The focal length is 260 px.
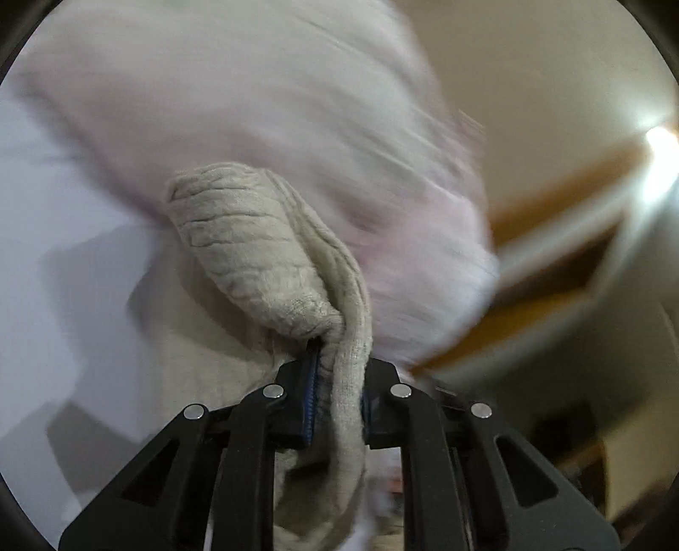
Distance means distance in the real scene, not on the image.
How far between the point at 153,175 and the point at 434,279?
1.396 ft

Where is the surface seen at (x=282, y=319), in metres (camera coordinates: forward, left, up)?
(0.108, 0.022, -0.017)

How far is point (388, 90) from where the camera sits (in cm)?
19.1

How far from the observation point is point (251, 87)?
0.150 m

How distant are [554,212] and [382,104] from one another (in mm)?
636

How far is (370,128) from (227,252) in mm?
174

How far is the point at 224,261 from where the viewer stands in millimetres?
109

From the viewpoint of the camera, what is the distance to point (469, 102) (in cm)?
34.5

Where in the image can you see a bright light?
(657, 140)

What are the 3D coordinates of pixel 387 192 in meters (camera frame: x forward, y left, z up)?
(0.280, -0.059, 0.098)

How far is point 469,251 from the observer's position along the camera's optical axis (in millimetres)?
460

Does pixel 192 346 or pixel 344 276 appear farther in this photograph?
pixel 192 346

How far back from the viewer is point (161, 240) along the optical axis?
18.5 cm

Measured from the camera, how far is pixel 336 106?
0.183 metres

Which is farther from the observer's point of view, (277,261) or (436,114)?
(436,114)

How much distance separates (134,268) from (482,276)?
0.588m

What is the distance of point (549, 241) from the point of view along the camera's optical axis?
0.584 m

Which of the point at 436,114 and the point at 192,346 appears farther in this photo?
the point at 436,114
